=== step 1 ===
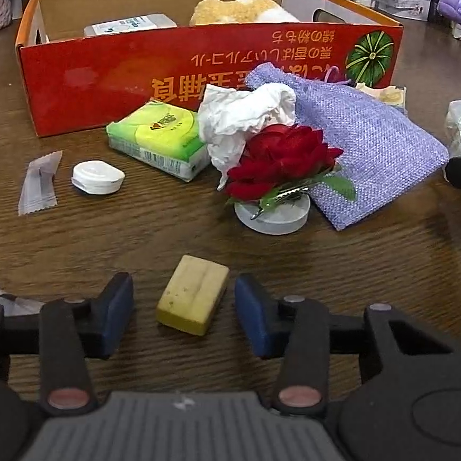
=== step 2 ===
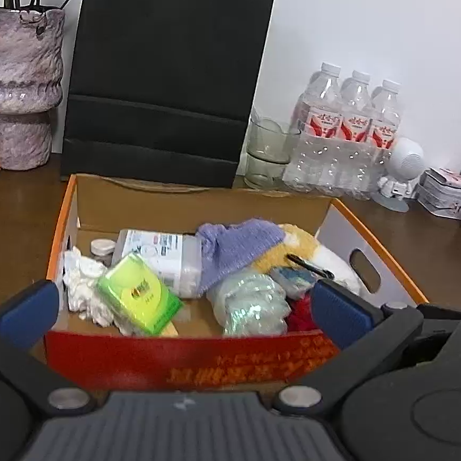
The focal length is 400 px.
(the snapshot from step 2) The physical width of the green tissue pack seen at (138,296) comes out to 0.065 m.
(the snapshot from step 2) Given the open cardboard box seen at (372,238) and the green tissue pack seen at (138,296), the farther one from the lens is the open cardboard box.
